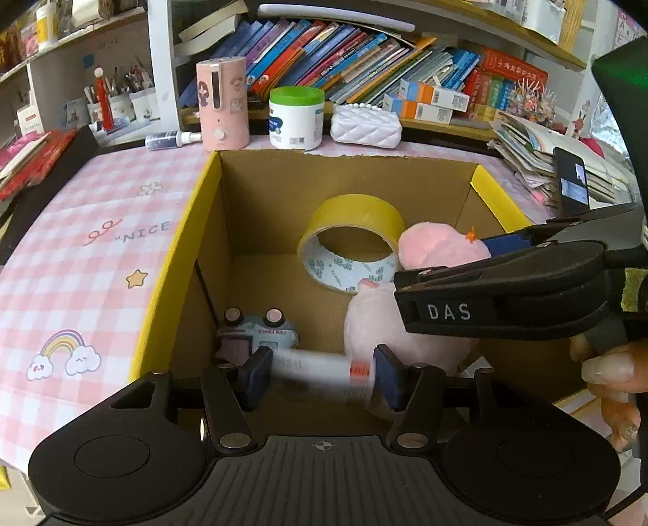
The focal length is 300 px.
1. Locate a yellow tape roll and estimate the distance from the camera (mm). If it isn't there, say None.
(352, 243), 299 mm
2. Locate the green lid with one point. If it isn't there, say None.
(297, 96)
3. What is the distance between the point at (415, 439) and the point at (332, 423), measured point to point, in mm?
~156 mm
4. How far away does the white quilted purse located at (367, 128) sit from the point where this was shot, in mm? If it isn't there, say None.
~471 mm
